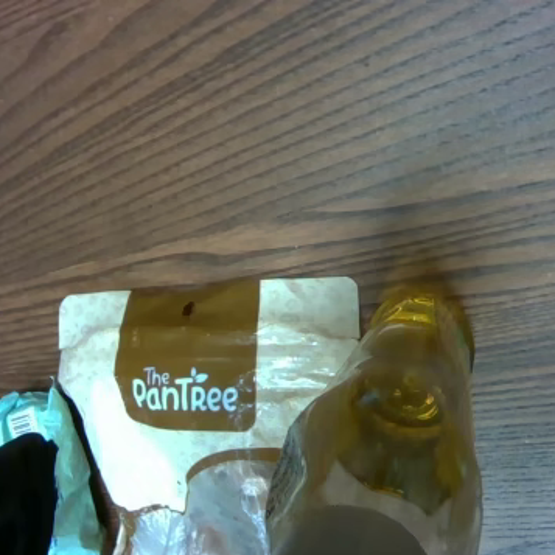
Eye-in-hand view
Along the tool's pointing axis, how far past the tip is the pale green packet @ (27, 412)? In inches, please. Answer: 5.0 inches from the fingertips.
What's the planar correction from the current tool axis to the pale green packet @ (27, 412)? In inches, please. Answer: Shift 5.8 inches left and 3.7 inches down.
